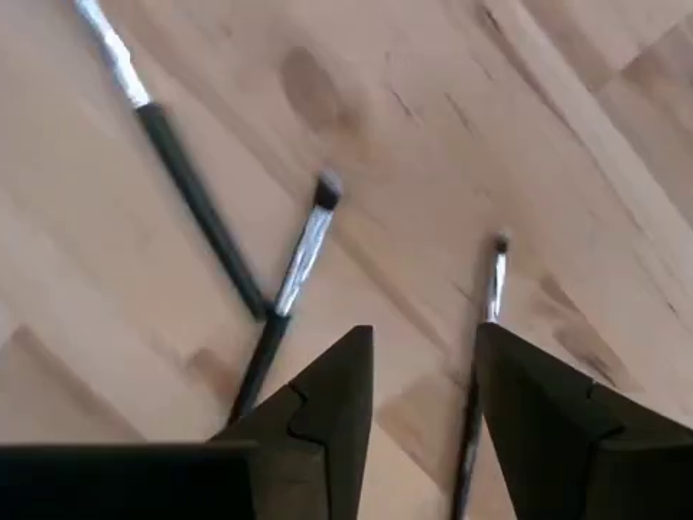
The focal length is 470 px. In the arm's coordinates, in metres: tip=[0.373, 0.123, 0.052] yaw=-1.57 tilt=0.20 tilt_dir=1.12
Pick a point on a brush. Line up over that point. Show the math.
Brush: pixel (152, 114)
Going straight down, the gripper lands at: (447, 269)
Gap right in the image ≈ -0.099 m
Gap up in the image ≈ 0.052 m
Image right, in the arm's axes = (cos(yaw), sin(yaw)) = (cos(-1.57), sin(-1.57)) = (0.001, -1.000)
Image up, in the arm's axes = (-sin(yaw), cos(yaw)) = (1.000, 0.001)
Move = gap right × image right + gap up × image up = -0.099 × (0.001, -1.000) + 0.052 × (1.000, 0.001) = (0.052, 0.099) m
Goal = tip + move = (0.373, 0.123) + (0.052, 0.099) = (0.425, 0.222) m
Distance to move = √(0.052² + 0.099²) = 0.112 m
Lined up before the move (within 0.02 m)? 0.112 ≥ 0.02, so no
